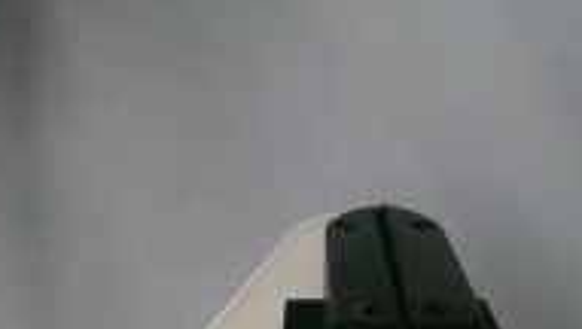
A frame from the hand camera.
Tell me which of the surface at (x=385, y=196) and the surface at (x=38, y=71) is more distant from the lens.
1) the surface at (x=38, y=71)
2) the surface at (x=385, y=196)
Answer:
1
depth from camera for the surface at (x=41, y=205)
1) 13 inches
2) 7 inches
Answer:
2
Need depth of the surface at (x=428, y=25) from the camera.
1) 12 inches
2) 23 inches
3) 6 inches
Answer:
3
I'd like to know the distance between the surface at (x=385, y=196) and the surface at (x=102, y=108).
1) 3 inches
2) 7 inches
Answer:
1
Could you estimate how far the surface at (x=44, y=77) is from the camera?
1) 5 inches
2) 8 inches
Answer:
2
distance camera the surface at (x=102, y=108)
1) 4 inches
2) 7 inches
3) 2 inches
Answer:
2
